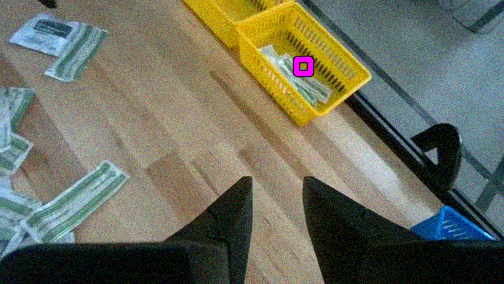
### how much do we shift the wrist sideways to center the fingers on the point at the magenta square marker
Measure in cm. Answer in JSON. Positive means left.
{"left_cm": -5.7}

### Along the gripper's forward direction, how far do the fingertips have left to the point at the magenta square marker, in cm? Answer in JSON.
{"estimate_cm": 29.4}

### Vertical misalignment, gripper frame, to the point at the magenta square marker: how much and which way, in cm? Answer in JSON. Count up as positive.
{"up_cm": 2.8}

